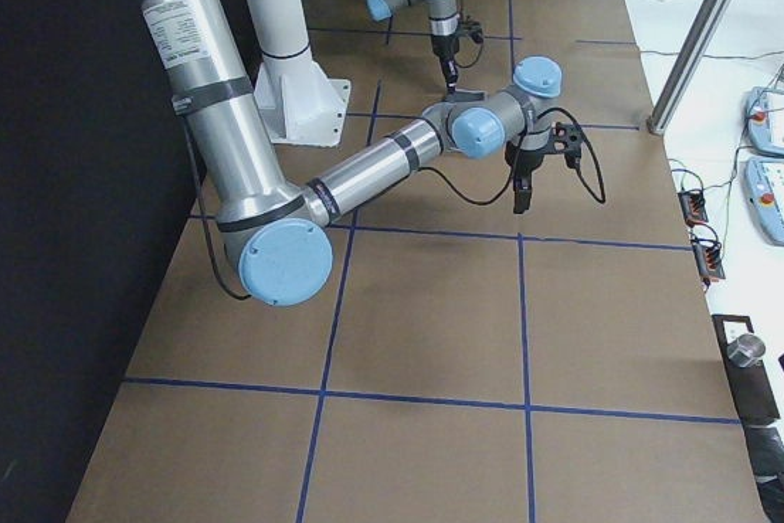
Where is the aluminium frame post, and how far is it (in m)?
(713, 16), 1.142 m
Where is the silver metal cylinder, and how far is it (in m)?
(747, 349), 1.094 m
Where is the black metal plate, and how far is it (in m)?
(754, 398), 1.055 m
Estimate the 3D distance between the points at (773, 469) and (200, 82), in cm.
120.8
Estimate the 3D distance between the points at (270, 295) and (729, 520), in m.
0.855
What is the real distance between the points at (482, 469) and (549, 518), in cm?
13.4
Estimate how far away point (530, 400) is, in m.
1.016
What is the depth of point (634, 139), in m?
1.432
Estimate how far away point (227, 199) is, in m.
0.646
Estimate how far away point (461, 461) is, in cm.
95.1
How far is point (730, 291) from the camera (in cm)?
127.6
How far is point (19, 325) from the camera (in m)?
0.865
